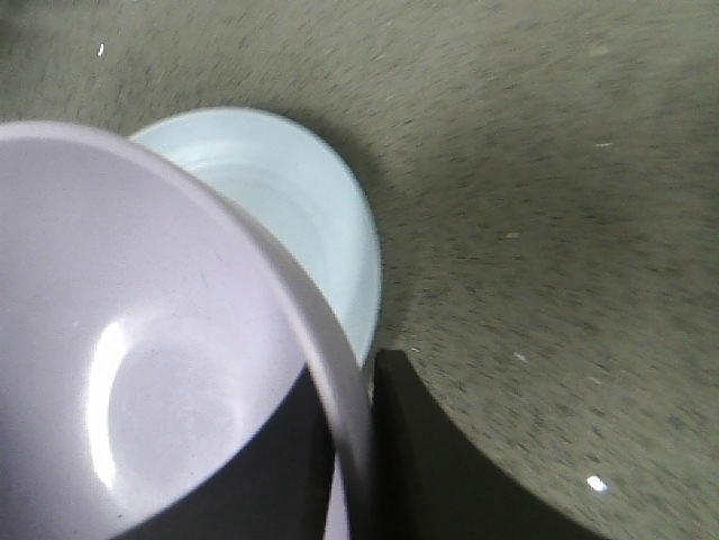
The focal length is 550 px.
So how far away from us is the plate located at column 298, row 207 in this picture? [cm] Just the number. 32
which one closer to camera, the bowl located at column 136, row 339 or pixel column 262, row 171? bowl located at column 136, row 339
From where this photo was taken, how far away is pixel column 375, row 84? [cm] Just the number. 35
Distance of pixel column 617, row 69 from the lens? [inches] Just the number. 12
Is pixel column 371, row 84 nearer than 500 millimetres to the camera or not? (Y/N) Y
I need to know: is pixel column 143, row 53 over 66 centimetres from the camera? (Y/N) N
